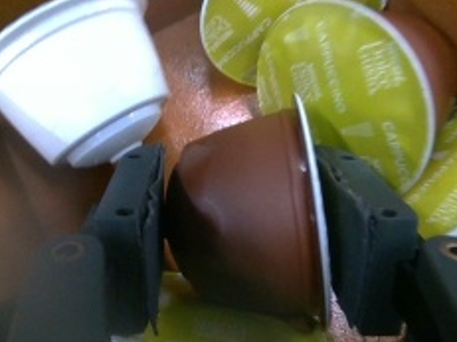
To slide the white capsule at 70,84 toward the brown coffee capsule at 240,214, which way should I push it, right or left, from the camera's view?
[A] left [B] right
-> [B] right
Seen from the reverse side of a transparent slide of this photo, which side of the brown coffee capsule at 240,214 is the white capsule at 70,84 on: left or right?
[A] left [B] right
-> [B] right
